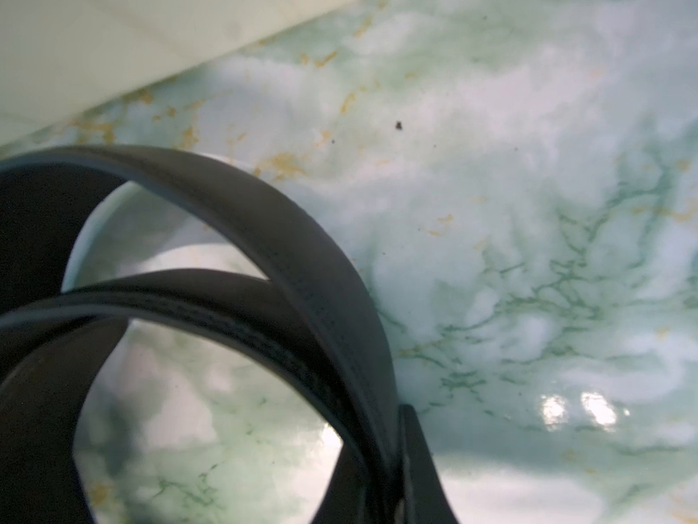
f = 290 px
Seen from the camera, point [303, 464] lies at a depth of eleven centimetres.
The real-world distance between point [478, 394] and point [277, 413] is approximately seven centimetres.
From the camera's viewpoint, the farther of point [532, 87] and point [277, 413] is point [277, 413].
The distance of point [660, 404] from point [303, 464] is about twelve centimetres.
